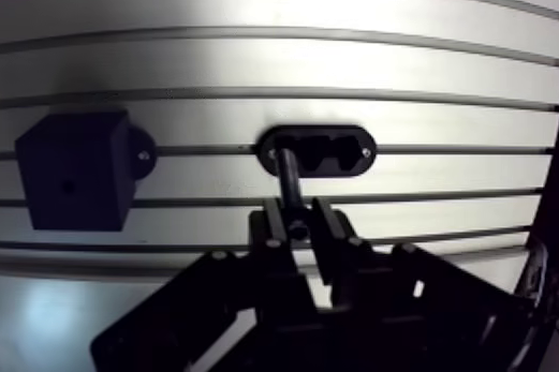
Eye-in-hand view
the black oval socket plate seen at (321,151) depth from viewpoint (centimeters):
32.9
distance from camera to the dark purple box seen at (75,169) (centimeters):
27.9
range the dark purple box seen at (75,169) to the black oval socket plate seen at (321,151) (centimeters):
19.1
